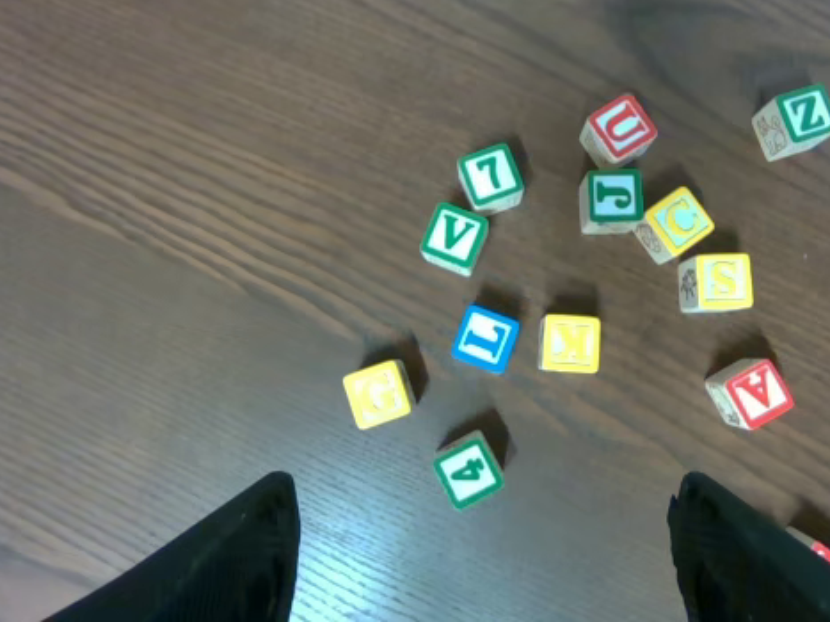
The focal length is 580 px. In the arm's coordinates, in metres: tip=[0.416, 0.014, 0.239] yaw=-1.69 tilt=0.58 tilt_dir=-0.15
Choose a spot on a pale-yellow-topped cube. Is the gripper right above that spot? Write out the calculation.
Pale-yellow-topped cube: pixel (379, 391)
Going straight down, the gripper lands at: (469, 411)
Error right in the image ≈ -0.048 m
Error up in the image ≈ 0.011 m
Image right, in the arm's axes = (cos(yaw), sin(yaw)) = (cos(-1.69), sin(-1.69)) = (-0.119, -0.993)
Image up, in the arm's axes = (-sin(yaw), cos(yaw)) = (0.993, -0.119)
Move = error right × image right + error up × image up = -0.048 × (-0.119, -0.993) + 0.011 × (0.993, -0.119) = (0.017, 0.046) m
Target = tip + move = (0.416, 0.014) + (0.017, 0.046) = (0.433, 0.060) m
Length of the move = √(0.017² + 0.046²) = 0.049 m
Lined up (within 0.02 m)? 0.049 ≥ 0.02, so no
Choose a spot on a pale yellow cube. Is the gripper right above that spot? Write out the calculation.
Pale yellow cube: pixel (715, 276)
Going straight down, the gripper lands at: (469, 411)
Error right in the image ≈ 0.134 m
Error up in the image ≈ 0.075 m
Image right, in the arm's axes = (cos(yaw), sin(yaw)) = (cos(-1.69), sin(-1.69)) = (-0.119, -0.993)
Image up, in the arm's axes = (-sin(yaw), cos(yaw)) = (0.993, -0.119)
Move = error right × image right + error up × image up = 0.134 × (-0.119, -0.993) + 0.075 × (0.993, -0.119) = (0.059, -0.142) m
Target = tip + move = (0.416, 0.014) + (0.059, -0.142) = (0.475, -0.128) m
Length of the move = √(0.059² + (-0.142)²) = 0.154 m
Lined up (within 0.02 m)? 0.154 ≥ 0.02, so no
